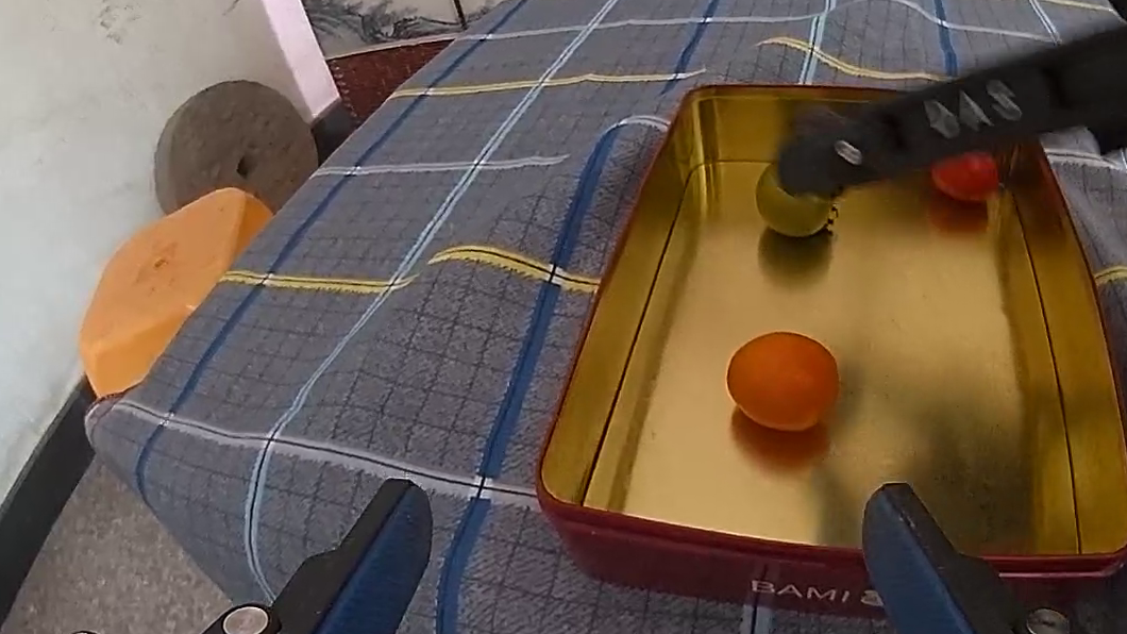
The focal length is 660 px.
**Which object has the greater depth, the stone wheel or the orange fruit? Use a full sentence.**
Between the orange fruit and the stone wheel, the one that lies farther from the camera is the stone wheel.

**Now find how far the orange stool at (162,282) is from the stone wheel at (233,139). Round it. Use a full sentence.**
The orange stool lies at a distance from the stone wheel of about 33 inches.

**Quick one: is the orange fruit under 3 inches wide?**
yep

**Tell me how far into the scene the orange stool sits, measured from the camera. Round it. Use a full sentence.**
The distance between the camera and the orange stool comes out to 26 inches.

